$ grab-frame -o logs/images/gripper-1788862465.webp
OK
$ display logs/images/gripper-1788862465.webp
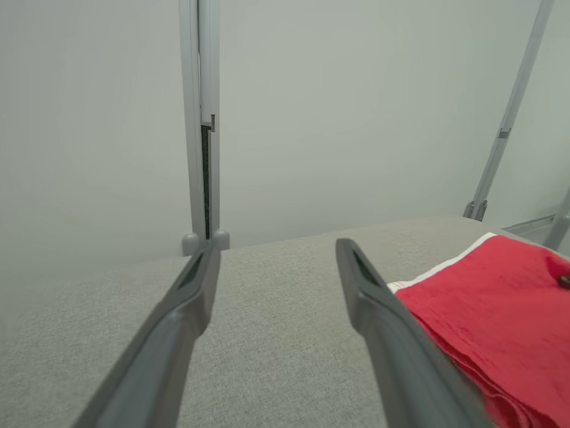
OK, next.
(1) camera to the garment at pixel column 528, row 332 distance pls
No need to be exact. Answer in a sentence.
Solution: From the lens, the garment at pixel column 528, row 332 is about 22 centimetres away.
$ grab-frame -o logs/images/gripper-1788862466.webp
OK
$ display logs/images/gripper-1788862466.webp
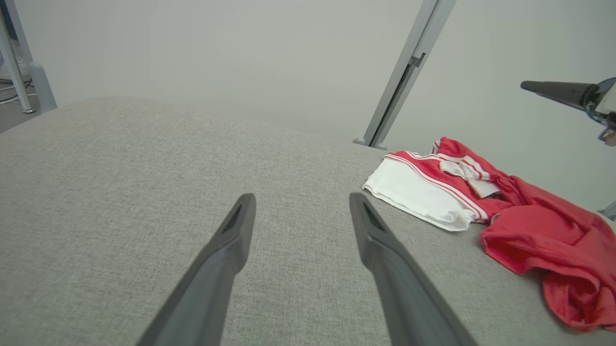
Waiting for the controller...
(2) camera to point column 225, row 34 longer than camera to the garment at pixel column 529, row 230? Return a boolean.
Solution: True
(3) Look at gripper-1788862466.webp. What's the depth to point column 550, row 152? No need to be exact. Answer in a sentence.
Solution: Point column 550, row 152 is at a depth of 72 centimetres.
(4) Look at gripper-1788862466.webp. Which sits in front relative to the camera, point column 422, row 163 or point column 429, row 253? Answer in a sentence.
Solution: Of point column 422, row 163 and point column 429, row 253, the one in front from the camera's view is point column 429, row 253.
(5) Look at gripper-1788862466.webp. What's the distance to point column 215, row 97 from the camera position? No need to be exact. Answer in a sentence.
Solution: The image puts point column 215, row 97 at a depth of 66 centimetres.
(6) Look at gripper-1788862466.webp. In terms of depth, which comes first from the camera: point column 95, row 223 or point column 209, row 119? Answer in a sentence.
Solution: Out of point column 95, row 223 and point column 209, row 119, closest to the camera is point column 95, row 223.
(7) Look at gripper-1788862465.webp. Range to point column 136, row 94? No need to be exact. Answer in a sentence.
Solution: Point column 136, row 94 lies at roughly 52 centimetres from the camera.
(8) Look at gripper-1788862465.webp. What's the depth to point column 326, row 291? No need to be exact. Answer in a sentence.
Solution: Point column 326, row 291 is at a depth of 30 centimetres.
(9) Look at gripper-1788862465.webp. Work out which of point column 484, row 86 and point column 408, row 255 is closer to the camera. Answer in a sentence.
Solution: Looking at point column 484, row 86 and point column 408, row 255, the camera sits closer to point column 408, row 255.
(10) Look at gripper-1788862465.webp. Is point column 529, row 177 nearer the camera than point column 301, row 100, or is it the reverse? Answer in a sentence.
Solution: In the depth comparison of point column 529, row 177 and point column 301, row 100, the closer one is point column 301, row 100.
